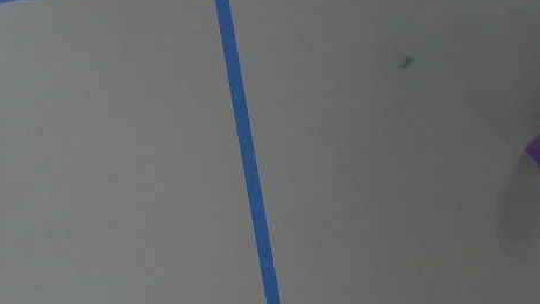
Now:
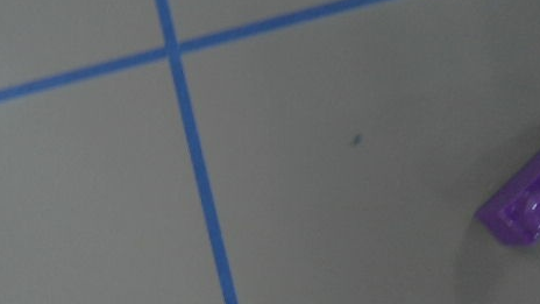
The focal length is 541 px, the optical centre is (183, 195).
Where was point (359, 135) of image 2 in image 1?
[409, 56]
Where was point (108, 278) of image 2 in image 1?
[132, 193]
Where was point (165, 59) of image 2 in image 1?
out of view
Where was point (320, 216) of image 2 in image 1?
[361, 140]
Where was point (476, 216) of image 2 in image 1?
[527, 150]
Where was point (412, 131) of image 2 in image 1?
[467, 55]
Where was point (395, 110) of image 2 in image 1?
[450, 31]
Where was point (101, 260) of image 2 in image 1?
[126, 173]
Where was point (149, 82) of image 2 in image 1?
out of view
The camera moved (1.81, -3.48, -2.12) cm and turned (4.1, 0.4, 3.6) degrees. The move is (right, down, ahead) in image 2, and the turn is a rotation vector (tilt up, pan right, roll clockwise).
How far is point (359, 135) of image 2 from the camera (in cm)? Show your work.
In image 1: (409, 56)
Lens distortion: small
With the camera's turn undone = (409, 56) rotated by (-4.1, -0.4, -3.6) degrees = (393, 83)
Shift in y = 83 - 135 = -52 px
Pixels from centre = 83 - 195 = -112 px
Depth = (focal length * move down - pixels from centre * move ahead) / shift = (541 * (-3.48) - (-112) * (-2.12)) / (-52) = (-1882.68 - 237.44) / (-52) = -2120.12 / (-52) = 40.8 cm
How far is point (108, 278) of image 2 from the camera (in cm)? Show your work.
In image 1: (132, 193)
Lens distortion: small
With the camera's turn undone = (132, 193) rotated by (-4.1, -0.4, -3.6) degrees = (129, 235)
Shift in y = 235 - 278 = -43 px
Pixels from centre = 235 - 195 = 40 px
Depth = (focal length * move down - pixels from centre * move ahead) / shift = (541 * (-3.48) - 40 * (-2.12)) / (-43) = (-1882.68 - (-84.8)) / (-43) = -1797.88 / (-43) = 41.8 cm
